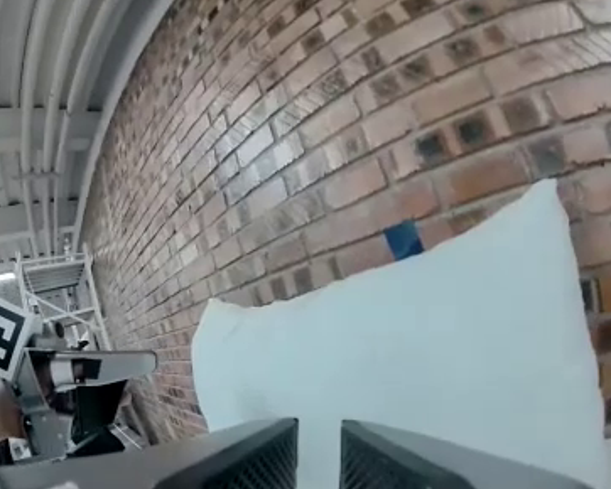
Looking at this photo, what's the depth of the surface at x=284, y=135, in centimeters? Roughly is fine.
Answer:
50 centimeters
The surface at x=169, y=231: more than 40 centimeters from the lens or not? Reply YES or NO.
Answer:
YES
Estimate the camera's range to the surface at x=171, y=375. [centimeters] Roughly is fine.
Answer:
97 centimeters
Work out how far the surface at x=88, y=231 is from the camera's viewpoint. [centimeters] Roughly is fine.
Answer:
193 centimeters
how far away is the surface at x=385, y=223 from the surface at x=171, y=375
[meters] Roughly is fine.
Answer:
1.11 meters
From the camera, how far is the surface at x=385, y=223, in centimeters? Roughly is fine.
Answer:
38 centimeters
